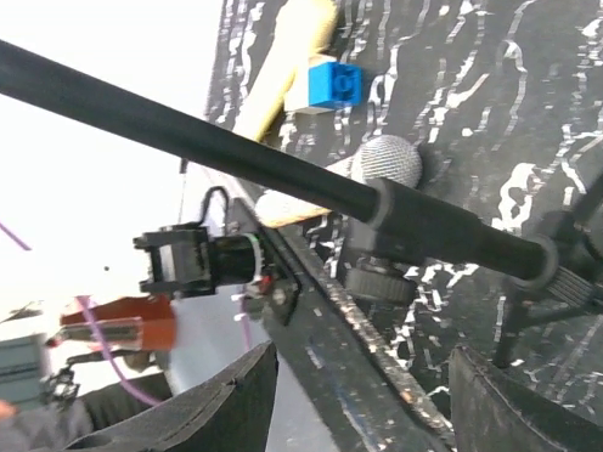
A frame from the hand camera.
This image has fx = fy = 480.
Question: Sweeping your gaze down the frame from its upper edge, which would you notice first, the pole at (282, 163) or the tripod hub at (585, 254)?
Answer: the pole

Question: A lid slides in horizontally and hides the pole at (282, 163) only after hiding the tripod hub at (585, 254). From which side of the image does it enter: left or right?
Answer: right

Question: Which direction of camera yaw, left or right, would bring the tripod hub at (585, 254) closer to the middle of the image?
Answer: right

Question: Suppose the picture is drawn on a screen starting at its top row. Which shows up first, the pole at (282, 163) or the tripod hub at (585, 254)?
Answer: the pole

